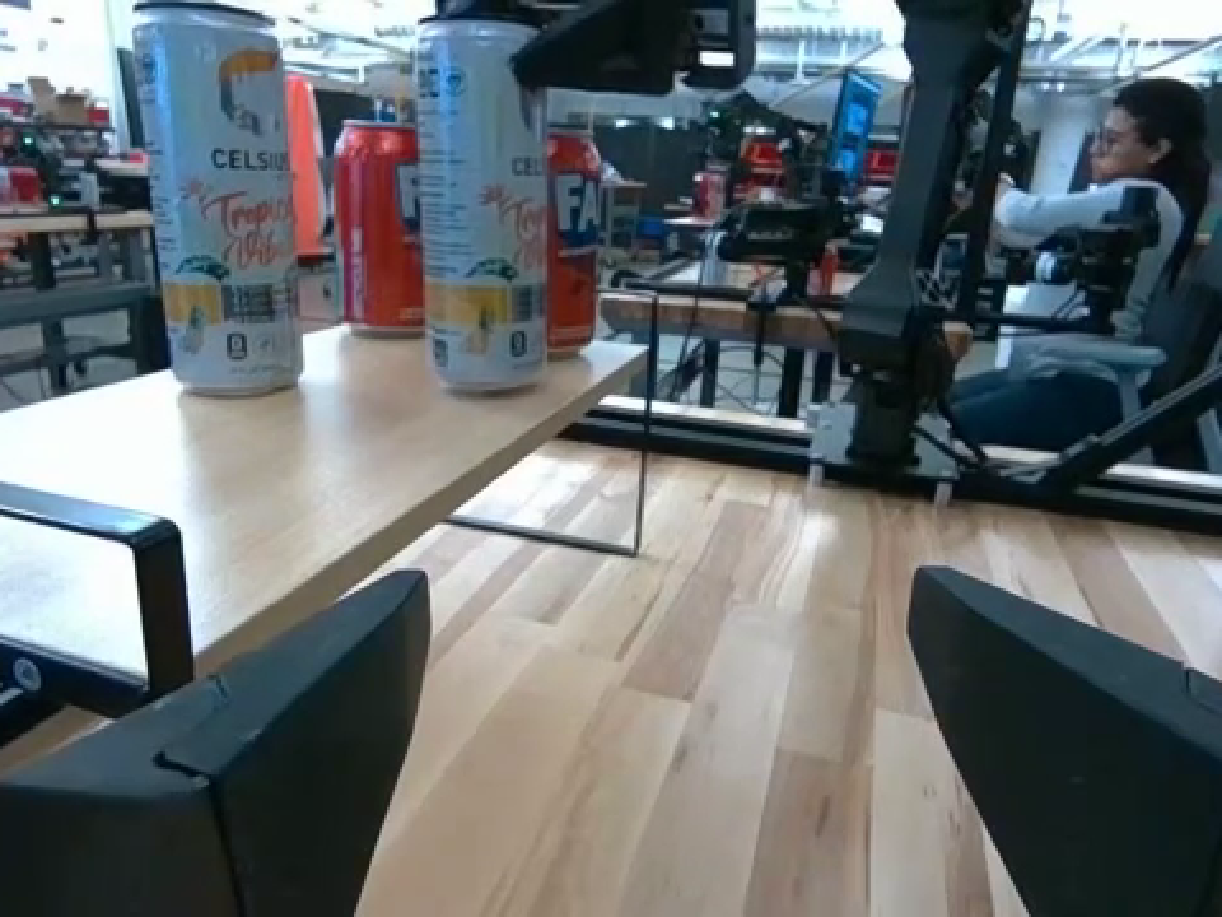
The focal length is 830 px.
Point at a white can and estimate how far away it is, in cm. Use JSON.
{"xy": [204, 42], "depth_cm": 31.5}
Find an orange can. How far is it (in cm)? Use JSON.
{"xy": [574, 151], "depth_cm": 43.6}
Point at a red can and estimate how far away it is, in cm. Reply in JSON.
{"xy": [375, 154], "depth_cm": 46.0}
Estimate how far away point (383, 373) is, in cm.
42.3
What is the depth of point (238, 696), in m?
0.070
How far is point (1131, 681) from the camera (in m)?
0.072
